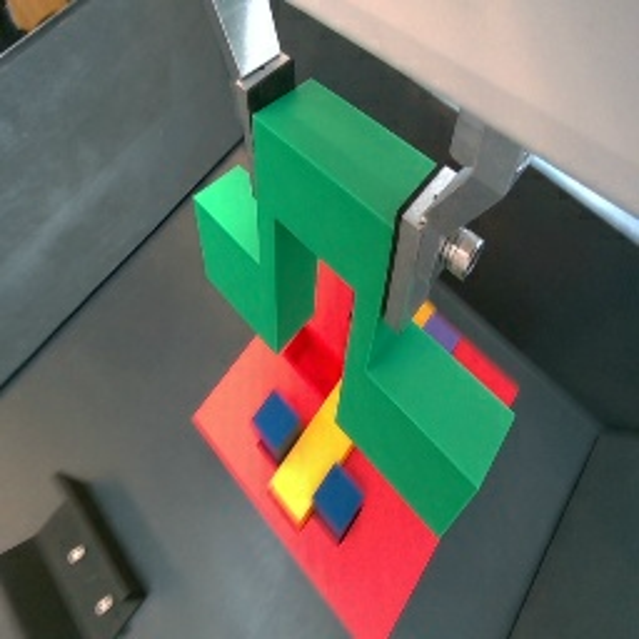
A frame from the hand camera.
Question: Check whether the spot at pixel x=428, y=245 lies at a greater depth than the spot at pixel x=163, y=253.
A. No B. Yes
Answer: A. No

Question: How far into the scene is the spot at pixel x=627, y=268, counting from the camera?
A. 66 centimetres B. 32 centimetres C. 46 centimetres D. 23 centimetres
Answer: B. 32 centimetres

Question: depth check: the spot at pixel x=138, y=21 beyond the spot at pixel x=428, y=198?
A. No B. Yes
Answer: B. Yes

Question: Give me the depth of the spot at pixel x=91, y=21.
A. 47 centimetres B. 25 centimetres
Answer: A. 47 centimetres

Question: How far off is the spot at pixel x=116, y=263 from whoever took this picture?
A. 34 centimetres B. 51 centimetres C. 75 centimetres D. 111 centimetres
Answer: B. 51 centimetres

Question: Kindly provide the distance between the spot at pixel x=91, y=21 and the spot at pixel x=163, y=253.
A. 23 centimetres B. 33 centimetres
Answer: A. 23 centimetres

